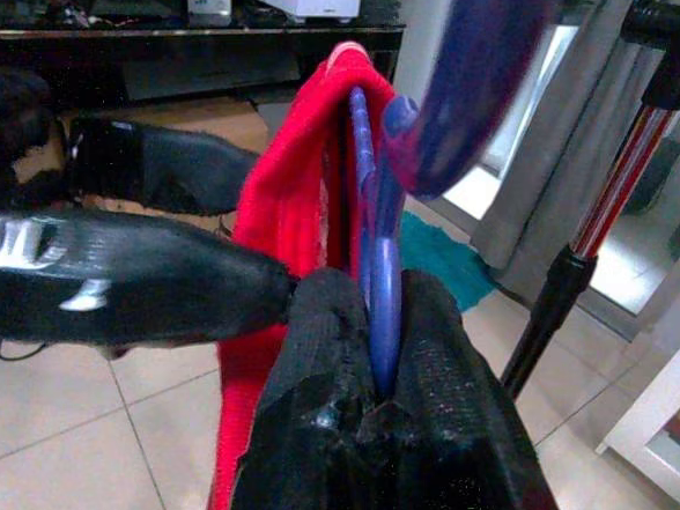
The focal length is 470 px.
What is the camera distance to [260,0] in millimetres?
1174

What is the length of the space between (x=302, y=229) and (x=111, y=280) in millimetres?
65

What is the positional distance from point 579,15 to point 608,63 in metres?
0.121

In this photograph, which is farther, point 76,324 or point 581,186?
point 581,186

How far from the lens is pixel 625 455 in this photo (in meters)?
0.989

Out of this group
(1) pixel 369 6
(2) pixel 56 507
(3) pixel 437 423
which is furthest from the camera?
(1) pixel 369 6

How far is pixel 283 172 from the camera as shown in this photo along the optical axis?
5.32 inches

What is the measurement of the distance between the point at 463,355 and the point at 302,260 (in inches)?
3.15

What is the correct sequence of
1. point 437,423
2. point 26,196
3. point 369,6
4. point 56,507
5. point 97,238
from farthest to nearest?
point 369,6
point 56,507
point 26,196
point 97,238
point 437,423

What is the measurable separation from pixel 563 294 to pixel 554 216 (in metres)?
0.866

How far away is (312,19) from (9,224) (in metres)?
1.185

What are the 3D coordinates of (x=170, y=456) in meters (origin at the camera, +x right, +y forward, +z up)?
(-0.332, 0.916, -0.395)

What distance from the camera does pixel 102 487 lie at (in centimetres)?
85.8

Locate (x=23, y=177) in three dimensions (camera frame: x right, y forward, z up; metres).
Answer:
(-0.082, 0.120, 0.020)

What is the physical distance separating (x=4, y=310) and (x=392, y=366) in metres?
0.071

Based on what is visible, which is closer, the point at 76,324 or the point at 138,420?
the point at 76,324

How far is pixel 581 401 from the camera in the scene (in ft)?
3.697

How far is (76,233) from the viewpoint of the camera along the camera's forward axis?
0.083 m

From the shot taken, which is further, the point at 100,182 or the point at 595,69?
the point at 595,69

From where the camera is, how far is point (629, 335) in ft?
4.310

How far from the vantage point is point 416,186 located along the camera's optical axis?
2.40 inches

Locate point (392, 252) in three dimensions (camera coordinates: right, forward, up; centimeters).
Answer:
(0.9, 7.9, 0.0)

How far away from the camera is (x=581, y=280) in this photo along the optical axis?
39.4 centimetres
